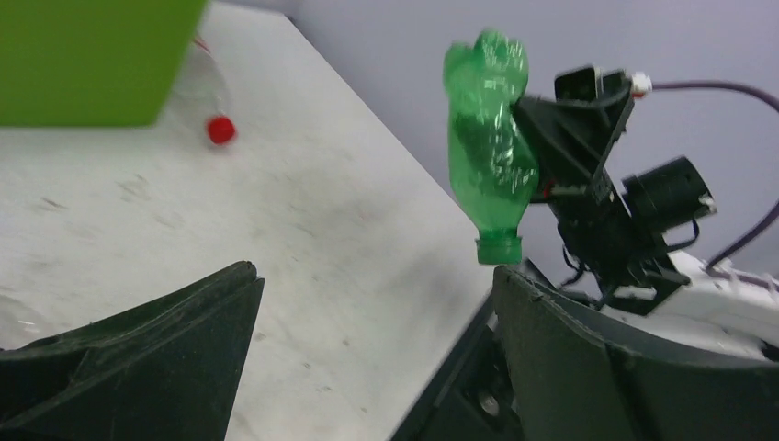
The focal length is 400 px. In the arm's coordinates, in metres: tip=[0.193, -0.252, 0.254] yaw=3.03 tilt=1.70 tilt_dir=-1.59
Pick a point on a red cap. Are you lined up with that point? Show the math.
Red cap: pixel (220, 128)
Going straight down, the gripper lands: below the image
Gap right in the image ≈ -0.092 m
Gap up in the image ≈ 0.313 m
Image right, in the arm's axes = (cos(yaw), sin(yaw)) = (cos(3.03), sin(3.03)) = (-0.994, 0.111)
Image up, in the arm's axes = (-sin(yaw), cos(yaw)) = (-0.111, -0.994)
Move = gap right * image right + gap up * image up = -0.092 * (-0.994, 0.111) + 0.313 * (-0.111, -0.994) = (0.057, -0.321) m
Target = tip + move = (0.193, -0.252) + (0.057, -0.321) = (0.250, -0.573) m
Distance to move = sqrt(0.057^2 + (-0.321)^2) = 0.326 m
Lined up (within 0.02 m)? 0.326 >= 0.02, so no
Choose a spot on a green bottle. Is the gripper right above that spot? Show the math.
Green bottle: pixel (493, 164)
Going straight down, the gripper lands: below the image
Gap right in the image ≈ 0.075 m
Gap up in the image ≈ 0.117 m
Image right, in the arm's axes = (cos(yaw), sin(yaw)) = (cos(3.03), sin(3.03)) = (-0.994, 0.111)
Image up, in the arm's axes = (-sin(yaw), cos(yaw)) = (-0.111, -0.994)
Move = gap right * image right + gap up * image up = 0.075 * (-0.994, 0.111) + 0.117 * (-0.111, -0.994) = (-0.088, -0.108) m
Target = tip + move = (0.193, -0.252) + (-0.088, -0.108) = (0.105, -0.360) m
Distance to move = sqrt((-0.088)^2 + (-0.108)^2) = 0.139 m
Lined up (within 0.02 m)? 0.139 >= 0.02, so no
